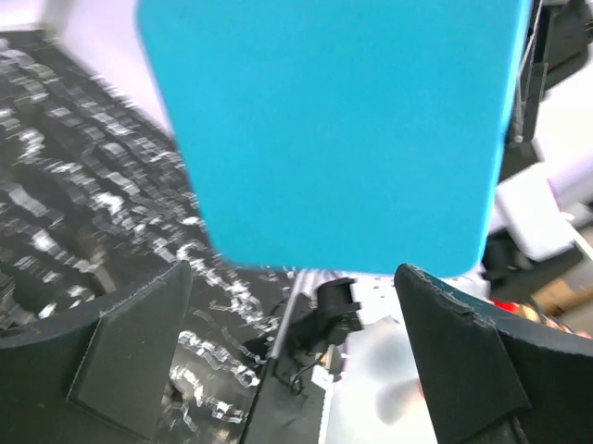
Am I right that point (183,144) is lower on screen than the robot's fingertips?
no

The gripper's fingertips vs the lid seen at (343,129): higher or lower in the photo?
lower

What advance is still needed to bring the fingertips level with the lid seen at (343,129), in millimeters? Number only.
80

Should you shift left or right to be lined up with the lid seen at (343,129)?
right

